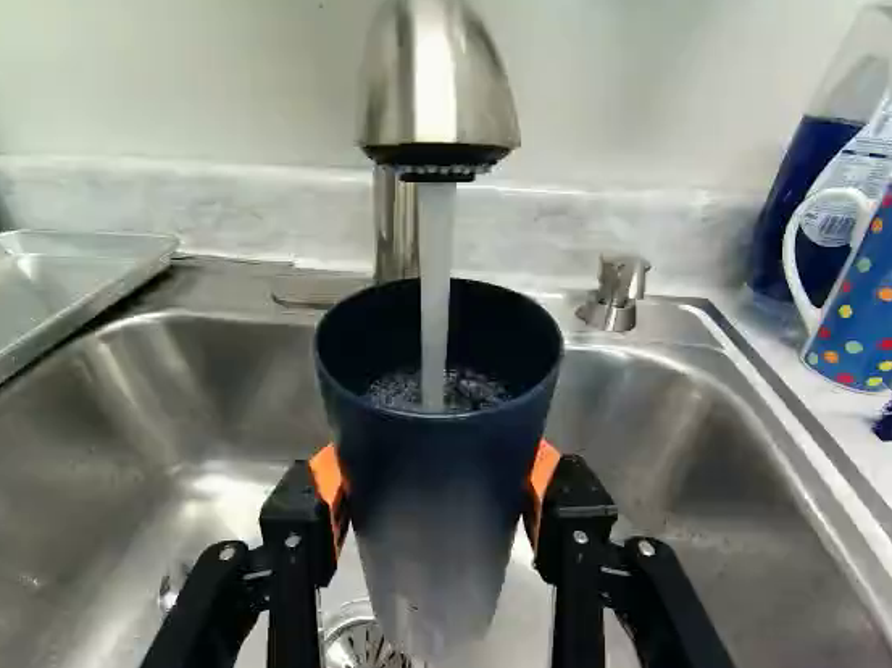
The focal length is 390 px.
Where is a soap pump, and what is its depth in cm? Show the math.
Pixel: (615, 291)
Edge pixels: (601, 330), (626, 255)
Apparent size = sqrt((626 - 601)^2 + (330 - 255)^2) = 79 px
Actual size ≈ 6.6 cm
Depth = focal length * actual size / apparent size = 390 * 6.6 / 79 = 32.6 cm
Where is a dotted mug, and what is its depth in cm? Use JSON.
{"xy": [875, 291], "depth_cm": 25.6}
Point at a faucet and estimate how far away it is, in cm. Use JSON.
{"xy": [441, 84], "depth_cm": 10.7}
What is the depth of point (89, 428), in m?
0.307
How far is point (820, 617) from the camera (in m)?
0.198
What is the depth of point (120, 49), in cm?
36.0
